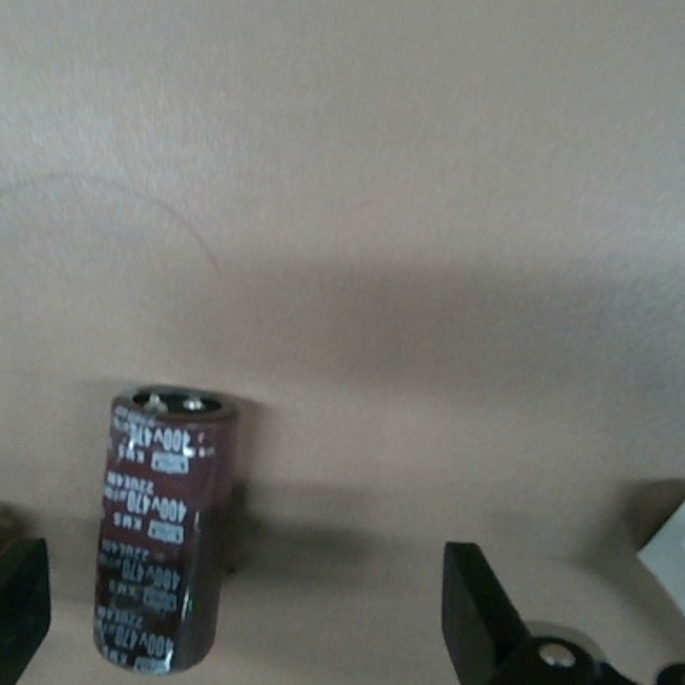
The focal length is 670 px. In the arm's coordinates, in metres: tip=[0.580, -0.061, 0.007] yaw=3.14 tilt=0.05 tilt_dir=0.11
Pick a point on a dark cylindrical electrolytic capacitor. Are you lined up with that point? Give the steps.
Dark cylindrical electrolytic capacitor: at (160, 530)
Going straight down, the gripper lands at: (250, 556)
Error right in the picture ≈ -0.016 m
Error up in the picture ≈ 0.019 m
Picture right, in the arm's axes = (cos(yaw), sin(yaw)) = (cos(3.14), sin(3.14)) = (-1.000, 0.002)
Picture up, in the arm's axes = (-sin(yaw), cos(yaw)) = (-0.002, -1.000)
Move = error right × picture right + error up × picture up = -0.016 × (-1.000, 0.002) + 0.019 × (-0.002, -1.000) = (0.016, -0.019) m
New position = tip + move = (0.580, -0.061) + (0.016, -0.019) = (0.596, -0.080) m
Distance to move = √(0.016² + (-0.019)²) = 0.025 m
Lined up (within 0.02 m)? 0.025 ≥ 0.02, so no
